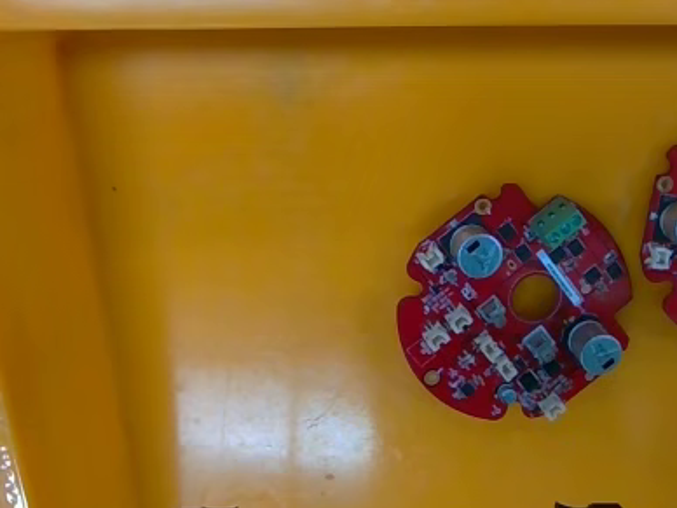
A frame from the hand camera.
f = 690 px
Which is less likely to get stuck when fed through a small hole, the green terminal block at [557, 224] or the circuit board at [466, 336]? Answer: the green terminal block
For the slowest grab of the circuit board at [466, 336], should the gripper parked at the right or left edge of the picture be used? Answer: left
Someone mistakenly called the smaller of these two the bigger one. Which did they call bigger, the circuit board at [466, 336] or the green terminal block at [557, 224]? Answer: the green terminal block
